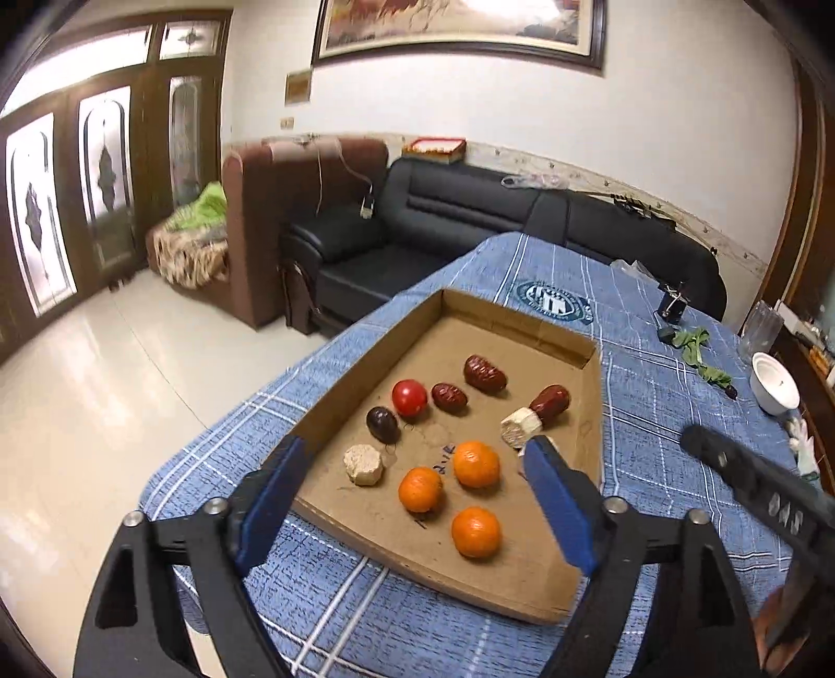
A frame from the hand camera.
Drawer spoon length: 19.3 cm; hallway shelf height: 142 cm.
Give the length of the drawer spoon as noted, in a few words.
19.3 cm
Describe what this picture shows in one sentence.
A gripper with blue pads is held over a cardboard tray of oranges, dates and other small food items on a blue cloth-covered table in a living room.
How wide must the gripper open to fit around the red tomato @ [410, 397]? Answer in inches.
~1.2 inches
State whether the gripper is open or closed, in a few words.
The gripper is open.
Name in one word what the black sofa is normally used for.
Sitting
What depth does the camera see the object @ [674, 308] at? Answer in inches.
~19.1 inches
